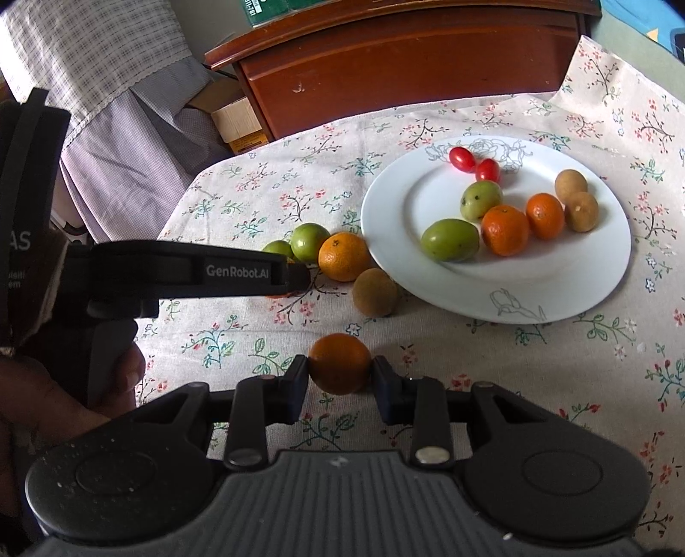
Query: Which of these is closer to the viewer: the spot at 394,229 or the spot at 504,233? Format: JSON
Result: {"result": "spot at 504,233"}
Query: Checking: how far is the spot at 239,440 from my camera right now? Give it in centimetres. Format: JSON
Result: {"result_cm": 6.2}
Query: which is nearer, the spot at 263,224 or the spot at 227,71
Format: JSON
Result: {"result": "spot at 263,224"}
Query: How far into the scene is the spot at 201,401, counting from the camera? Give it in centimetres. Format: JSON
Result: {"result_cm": 7.7}
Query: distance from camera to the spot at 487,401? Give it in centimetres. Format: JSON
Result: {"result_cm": 7.5}
